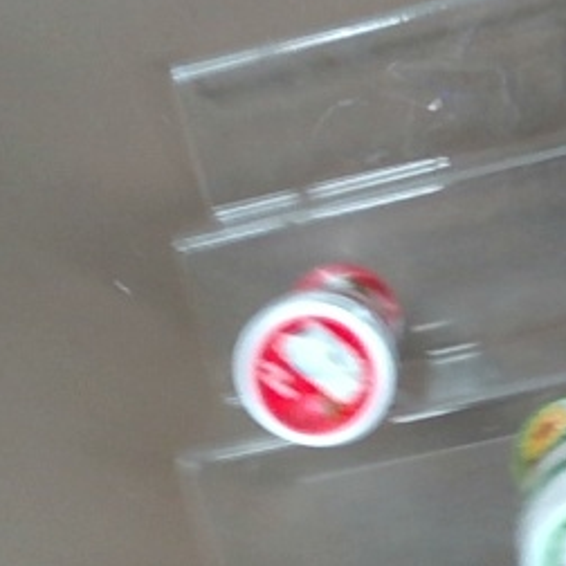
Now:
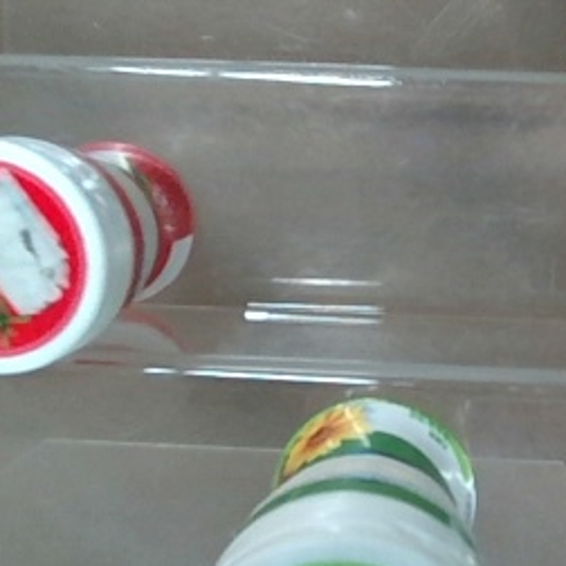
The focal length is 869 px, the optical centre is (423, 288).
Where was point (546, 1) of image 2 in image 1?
out of view
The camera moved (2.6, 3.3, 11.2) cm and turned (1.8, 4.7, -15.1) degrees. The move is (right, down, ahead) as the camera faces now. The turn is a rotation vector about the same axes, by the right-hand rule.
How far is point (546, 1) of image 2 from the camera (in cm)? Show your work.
Same point in image 1: out of view, so can't triangulate
Depth ~ 34.7 cm
